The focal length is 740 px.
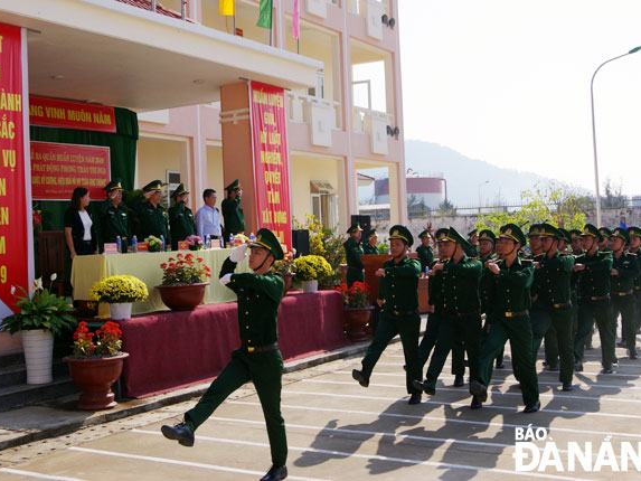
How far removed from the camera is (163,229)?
11.3 meters

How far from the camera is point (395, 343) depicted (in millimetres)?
13232

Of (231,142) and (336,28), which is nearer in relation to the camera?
(231,142)

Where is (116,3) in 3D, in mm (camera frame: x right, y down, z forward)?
(-2822, -3279, 10208)

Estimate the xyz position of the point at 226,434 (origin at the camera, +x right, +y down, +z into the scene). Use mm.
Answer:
(-916, 1892, 7184)

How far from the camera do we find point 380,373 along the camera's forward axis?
10371 millimetres

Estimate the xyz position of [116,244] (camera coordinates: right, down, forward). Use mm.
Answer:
(-2654, 51, 9599)

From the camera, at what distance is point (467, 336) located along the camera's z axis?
8.36 meters

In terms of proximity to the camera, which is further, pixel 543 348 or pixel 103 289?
pixel 543 348

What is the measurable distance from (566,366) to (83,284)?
6022mm

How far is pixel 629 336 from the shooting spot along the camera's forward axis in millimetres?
10955

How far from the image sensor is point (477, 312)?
27.6 feet

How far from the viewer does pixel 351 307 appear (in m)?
12.9

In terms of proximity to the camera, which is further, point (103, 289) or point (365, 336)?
point (365, 336)

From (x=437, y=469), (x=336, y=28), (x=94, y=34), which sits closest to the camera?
(x=437, y=469)

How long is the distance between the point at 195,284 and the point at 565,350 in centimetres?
466

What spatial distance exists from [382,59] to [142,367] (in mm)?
19021

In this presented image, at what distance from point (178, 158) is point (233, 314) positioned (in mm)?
10032

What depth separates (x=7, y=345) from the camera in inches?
353

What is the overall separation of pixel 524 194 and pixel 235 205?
13412mm

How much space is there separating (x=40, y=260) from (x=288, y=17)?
451 inches

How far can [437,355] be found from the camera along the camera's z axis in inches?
324

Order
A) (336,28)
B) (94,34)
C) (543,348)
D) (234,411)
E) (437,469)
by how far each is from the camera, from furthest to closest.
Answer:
(336,28) > (543,348) > (94,34) > (234,411) > (437,469)
